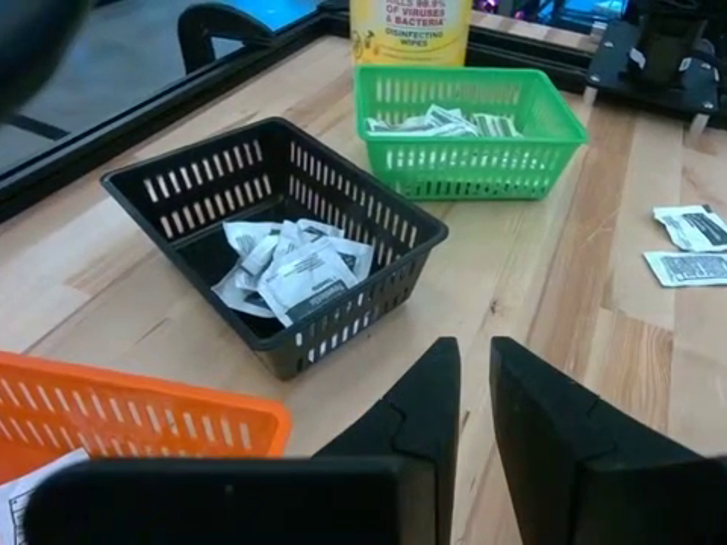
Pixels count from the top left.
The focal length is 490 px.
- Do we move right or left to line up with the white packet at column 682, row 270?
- Right for the white packet at column 682, row 270.
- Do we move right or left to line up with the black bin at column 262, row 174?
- Left for the black bin at column 262, row 174.
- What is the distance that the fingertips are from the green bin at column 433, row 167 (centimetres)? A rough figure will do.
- The green bin at column 433, row 167 is 24 centimetres away.
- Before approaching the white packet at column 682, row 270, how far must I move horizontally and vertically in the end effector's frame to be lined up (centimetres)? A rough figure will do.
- You'd move 16 centimetres right and 5 centimetres down.
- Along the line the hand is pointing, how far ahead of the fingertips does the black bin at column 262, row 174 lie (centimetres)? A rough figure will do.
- That'd be 23 centimetres.
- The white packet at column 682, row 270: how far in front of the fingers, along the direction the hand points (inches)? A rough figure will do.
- Still 8 inches.
